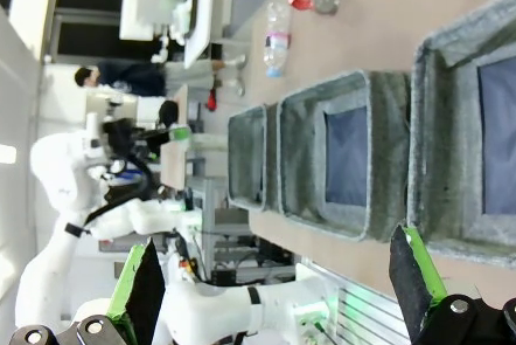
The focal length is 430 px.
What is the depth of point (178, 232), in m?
2.419
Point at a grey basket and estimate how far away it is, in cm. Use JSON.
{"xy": [378, 91], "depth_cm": 51.4}
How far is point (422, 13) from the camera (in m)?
0.524
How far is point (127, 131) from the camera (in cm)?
89.8
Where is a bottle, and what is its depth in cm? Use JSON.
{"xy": [278, 12], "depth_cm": 94.0}
